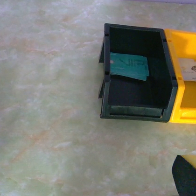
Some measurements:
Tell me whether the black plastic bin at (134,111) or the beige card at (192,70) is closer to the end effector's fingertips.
the black plastic bin
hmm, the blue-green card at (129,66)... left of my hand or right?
right
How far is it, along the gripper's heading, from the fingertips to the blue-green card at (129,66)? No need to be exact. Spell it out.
twelve inches
